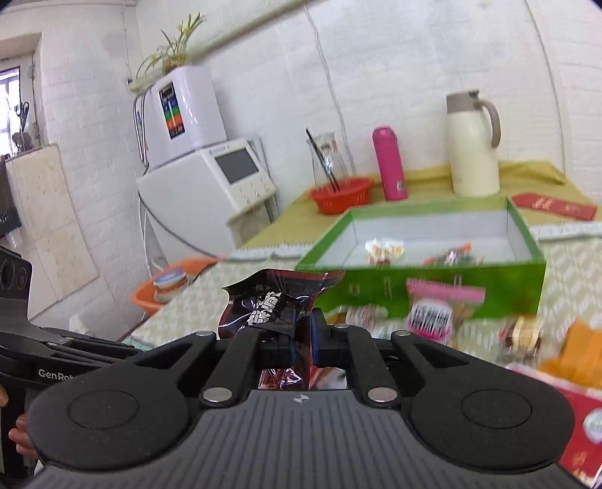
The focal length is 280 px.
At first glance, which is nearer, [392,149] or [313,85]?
[392,149]

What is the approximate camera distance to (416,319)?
22.2 cm

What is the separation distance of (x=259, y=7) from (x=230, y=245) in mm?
789

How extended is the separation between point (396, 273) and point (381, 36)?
0.713 m

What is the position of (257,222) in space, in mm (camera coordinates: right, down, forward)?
(-150, -76, 940)

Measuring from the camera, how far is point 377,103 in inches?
27.77

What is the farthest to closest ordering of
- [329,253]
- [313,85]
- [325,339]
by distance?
1. [313,85]
2. [329,253]
3. [325,339]

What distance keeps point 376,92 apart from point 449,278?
65.2 cm

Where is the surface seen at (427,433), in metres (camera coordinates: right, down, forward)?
(0.023, 0.035, 0.040)

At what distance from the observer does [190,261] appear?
2.978ft

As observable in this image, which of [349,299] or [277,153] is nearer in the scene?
[349,299]

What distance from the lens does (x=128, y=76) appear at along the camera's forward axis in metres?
0.902

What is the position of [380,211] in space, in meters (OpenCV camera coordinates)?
(0.133, -0.057, 0.465)

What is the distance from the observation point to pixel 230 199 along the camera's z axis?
2.503ft

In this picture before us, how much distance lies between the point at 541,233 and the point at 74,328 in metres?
1.202

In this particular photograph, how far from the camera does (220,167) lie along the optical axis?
2.510 ft

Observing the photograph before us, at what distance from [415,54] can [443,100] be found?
150mm

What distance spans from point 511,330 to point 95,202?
1.179 metres

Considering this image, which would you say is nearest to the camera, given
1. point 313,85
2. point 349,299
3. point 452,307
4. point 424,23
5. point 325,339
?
point 325,339

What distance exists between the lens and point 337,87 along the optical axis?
731 mm

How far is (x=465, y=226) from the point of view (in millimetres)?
399

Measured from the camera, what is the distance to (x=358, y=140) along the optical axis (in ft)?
2.559

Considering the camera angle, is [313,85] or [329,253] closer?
[329,253]
